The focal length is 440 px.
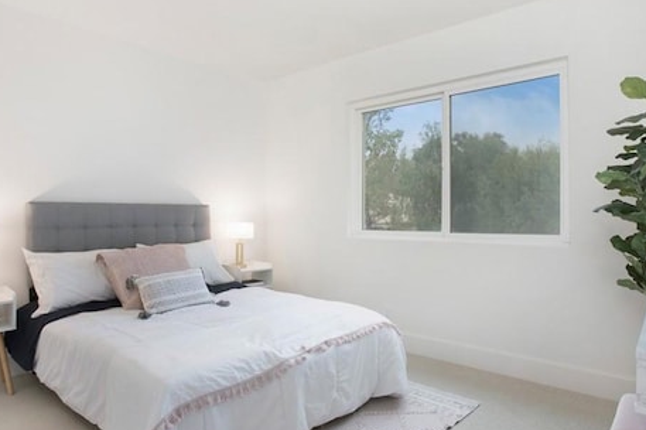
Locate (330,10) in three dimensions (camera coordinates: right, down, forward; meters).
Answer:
(0.06, -1.48, 3.16)

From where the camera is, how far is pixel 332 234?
14.1ft

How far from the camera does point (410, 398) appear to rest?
9.02 feet

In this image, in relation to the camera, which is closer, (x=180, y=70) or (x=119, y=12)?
(x=119, y=12)

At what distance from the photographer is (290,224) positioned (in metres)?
4.69

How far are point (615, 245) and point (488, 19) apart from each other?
1892 millimetres

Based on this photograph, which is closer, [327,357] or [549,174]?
[327,357]

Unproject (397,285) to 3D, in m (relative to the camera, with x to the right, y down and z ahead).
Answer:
(0.65, 0.60, 3.78)

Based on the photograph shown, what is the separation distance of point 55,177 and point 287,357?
2435mm

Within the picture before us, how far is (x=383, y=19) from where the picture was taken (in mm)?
3278

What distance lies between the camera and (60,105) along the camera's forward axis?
3.43 metres

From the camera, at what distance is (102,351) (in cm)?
221

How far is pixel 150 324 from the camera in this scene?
252 cm

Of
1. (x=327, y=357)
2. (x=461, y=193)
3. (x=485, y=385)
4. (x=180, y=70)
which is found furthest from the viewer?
(x=180, y=70)

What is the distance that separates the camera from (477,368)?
327 centimetres

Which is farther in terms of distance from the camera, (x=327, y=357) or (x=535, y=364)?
(x=535, y=364)

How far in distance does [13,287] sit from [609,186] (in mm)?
3876

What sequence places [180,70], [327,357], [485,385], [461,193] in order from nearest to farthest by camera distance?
[327,357] → [485,385] → [461,193] → [180,70]

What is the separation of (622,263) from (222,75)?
12.5 feet

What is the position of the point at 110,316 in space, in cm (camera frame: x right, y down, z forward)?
(-127, 61, 273)

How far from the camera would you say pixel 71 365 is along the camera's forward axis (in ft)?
7.87

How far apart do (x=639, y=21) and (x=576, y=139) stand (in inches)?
30.1

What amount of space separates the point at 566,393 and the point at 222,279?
8.58 feet
